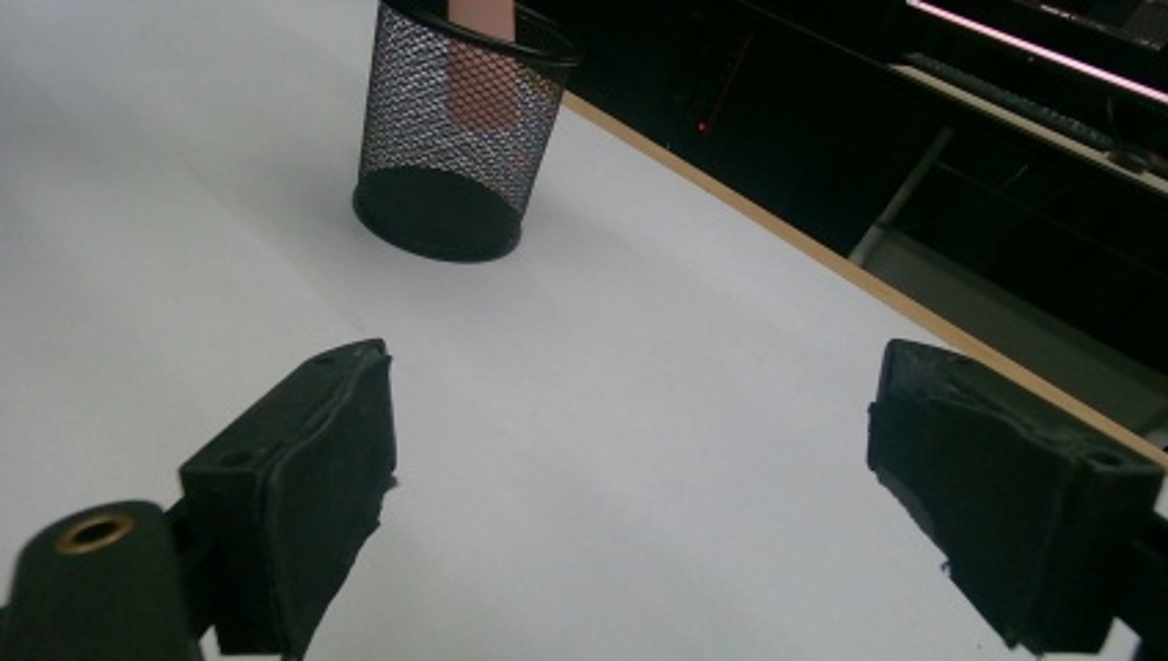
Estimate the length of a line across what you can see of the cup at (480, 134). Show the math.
Real span ≈ 7.9 cm
Edges: (363, 119), (546, 143)
Span in pixels = √((546 - 363)² + (143 - 119)²) = 185 px
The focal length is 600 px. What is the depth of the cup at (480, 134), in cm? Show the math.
Depth = focal length · real span / span in pixels = 600 · 7.9 / 185 = 25.6 cm
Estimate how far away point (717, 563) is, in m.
0.192
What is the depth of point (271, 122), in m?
0.322
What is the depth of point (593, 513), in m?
0.192
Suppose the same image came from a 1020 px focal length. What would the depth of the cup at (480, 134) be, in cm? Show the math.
Depth = focal length · real span / span in pixels = 1020 · 7.9 / 185 = 43.6 cm
